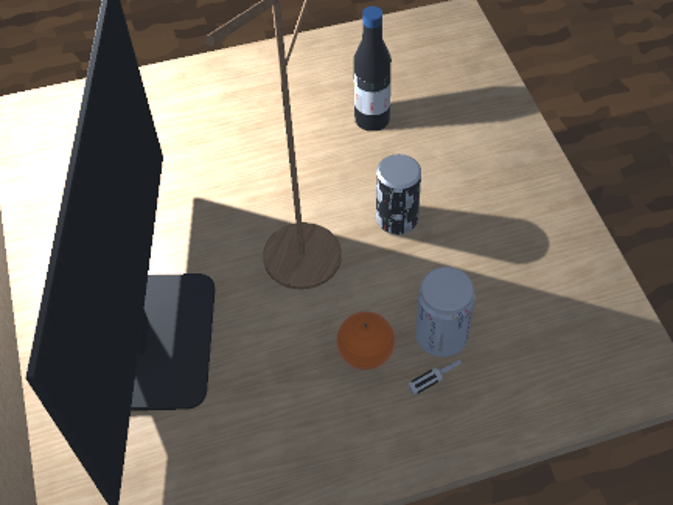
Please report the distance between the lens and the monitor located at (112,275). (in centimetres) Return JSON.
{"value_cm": 114}

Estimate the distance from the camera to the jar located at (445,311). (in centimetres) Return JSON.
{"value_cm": 124}

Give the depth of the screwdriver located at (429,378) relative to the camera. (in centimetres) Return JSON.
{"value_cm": 130}

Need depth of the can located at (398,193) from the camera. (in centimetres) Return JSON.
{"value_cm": 137}

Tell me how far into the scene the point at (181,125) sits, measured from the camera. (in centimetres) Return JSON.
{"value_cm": 161}

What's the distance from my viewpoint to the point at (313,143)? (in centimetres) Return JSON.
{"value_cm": 158}

